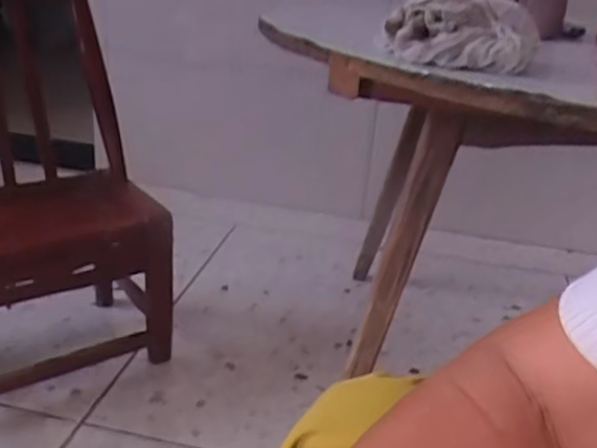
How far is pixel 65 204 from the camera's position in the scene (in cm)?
122.5

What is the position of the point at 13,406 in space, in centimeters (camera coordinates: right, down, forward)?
(-46.3, 29.6, 107.5)

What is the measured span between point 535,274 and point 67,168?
151.2 centimetres

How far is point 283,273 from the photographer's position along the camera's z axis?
63.77 inches

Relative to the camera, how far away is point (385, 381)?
401mm

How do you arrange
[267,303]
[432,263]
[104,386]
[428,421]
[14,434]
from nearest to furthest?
[428,421] < [14,434] < [104,386] < [267,303] < [432,263]

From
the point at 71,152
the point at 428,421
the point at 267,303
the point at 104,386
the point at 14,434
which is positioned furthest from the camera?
the point at 71,152

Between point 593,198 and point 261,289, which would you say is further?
point 593,198

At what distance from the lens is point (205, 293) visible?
145.7 cm

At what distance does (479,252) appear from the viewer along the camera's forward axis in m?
1.708

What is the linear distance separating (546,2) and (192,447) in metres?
0.876

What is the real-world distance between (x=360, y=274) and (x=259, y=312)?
0.309 metres

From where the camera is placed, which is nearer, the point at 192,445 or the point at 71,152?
the point at 192,445

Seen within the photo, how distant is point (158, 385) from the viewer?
3.832 ft

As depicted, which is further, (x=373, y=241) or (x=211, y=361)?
(x=373, y=241)

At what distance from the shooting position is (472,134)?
2.791ft

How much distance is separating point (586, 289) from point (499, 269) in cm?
143.7

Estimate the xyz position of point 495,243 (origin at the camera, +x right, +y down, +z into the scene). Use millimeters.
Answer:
(516, 51, 1732)

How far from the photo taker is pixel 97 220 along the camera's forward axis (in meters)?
1.111

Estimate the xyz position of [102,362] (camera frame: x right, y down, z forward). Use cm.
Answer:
(-35.1, 24.9, 118.7)

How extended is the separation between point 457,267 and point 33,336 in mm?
992

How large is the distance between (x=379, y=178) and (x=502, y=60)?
1.378 meters

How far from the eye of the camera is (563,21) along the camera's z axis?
3.460 feet
